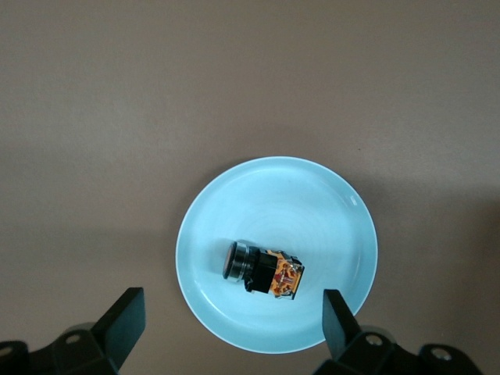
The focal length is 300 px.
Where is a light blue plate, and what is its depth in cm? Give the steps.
Location: (289, 205)
Opposite edges: (199, 319), (352, 188)
Span in the image = sqrt((352 - 199)^2 + (319 - 188)^2) = 201 px
True span: about 18.5 cm
Distance = focal length * true span / span in the image = 300 * 18.5 / 201 = 27.6 cm
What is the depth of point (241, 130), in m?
0.283
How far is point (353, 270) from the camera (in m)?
0.296
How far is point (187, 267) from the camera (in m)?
0.282
